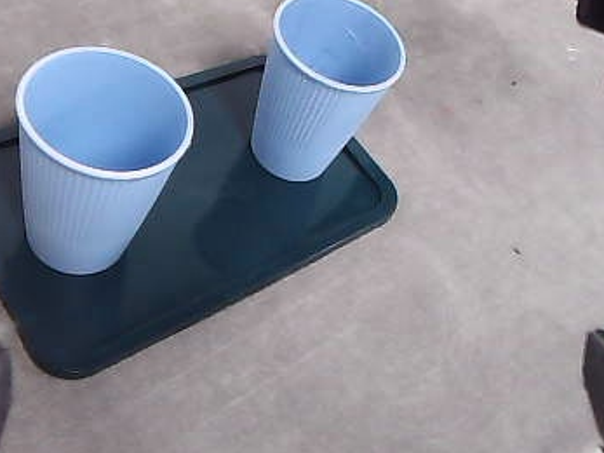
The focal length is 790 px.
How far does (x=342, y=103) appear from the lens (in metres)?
0.479

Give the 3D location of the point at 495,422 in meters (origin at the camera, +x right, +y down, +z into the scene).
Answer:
(0.119, 0.121, 0.501)

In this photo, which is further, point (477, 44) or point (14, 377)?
point (477, 44)

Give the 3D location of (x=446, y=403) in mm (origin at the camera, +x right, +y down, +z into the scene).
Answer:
(89, 108, 498)

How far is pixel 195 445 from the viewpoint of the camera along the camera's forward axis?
1.409 feet

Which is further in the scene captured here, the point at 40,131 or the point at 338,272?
the point at 338,272

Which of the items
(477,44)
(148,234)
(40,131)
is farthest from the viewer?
(477,44)

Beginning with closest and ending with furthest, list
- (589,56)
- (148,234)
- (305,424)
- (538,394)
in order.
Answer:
1. (305,424)
2. (148,234)
3. (538,394)
4. (589,56)

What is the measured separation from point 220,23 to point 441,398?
335 millimetres

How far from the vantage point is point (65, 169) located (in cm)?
36.7

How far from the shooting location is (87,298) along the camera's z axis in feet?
1.483

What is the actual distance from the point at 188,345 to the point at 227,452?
63mm

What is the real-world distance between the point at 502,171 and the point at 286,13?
9.65 inches

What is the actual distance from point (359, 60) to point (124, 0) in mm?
204

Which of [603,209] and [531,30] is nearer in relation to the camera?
[603,209]

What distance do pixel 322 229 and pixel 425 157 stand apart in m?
0.128

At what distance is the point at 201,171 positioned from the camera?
0.532m

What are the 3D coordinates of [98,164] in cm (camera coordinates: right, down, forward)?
(-11.9, -3.6, 46.1)

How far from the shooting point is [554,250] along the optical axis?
0.607 metres

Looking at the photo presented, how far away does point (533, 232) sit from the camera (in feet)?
2.004

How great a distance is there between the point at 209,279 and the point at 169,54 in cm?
19.5

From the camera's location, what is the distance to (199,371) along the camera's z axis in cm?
45.3

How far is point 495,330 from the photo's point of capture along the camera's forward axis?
0.544 metres
